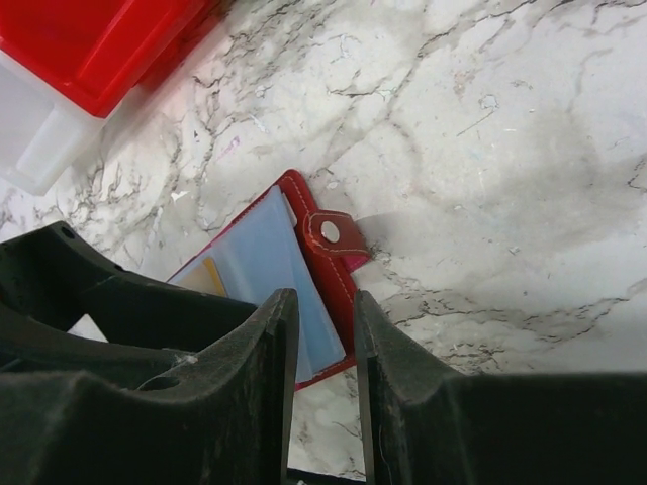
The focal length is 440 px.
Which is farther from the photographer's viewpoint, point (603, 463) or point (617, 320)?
point (617, 320)

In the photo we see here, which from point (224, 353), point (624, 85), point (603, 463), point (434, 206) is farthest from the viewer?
point (434, 206)

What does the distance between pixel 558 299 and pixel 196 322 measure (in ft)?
0.571

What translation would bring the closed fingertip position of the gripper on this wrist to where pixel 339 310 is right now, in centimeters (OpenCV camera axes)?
(0.7, 1.3, 6.2)

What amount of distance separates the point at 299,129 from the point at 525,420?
0.215 m

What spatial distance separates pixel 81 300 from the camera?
22.7 centimetres

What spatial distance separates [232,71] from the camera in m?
0.261

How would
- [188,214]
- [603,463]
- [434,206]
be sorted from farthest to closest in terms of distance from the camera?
[188,214], [434,206], [603,463]

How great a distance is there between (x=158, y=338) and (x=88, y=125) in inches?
6.66

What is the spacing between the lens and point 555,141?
15.8 centimetres

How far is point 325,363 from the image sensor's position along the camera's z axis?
8.23 inches

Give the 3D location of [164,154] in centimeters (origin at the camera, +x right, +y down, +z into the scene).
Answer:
(-11.0, -6.1, 30.8)

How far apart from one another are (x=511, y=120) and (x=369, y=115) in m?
0.065

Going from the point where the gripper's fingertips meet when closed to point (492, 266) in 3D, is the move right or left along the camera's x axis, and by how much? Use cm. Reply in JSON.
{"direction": "right", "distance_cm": 6.8}

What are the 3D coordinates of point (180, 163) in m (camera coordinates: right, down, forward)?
(-0.095, -0.053, 0.297)

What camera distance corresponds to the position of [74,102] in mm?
289

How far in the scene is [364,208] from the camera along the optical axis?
21.0 centimetres

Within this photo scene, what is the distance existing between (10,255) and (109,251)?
0.165 m

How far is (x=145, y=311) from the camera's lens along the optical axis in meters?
0.231

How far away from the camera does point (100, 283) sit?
8.88 inches

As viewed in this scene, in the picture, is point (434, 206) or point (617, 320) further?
point (434, 206)

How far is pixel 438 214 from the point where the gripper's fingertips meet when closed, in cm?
7.0

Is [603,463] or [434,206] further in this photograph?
[434,206]

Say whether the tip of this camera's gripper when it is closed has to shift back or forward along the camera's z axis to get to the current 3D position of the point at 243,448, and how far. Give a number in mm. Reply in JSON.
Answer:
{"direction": "back", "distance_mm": 80}

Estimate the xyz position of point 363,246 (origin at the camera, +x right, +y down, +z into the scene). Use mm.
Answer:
(19, 2, 206)

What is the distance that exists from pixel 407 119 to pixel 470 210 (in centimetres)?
5.0

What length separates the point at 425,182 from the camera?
0.625 ft
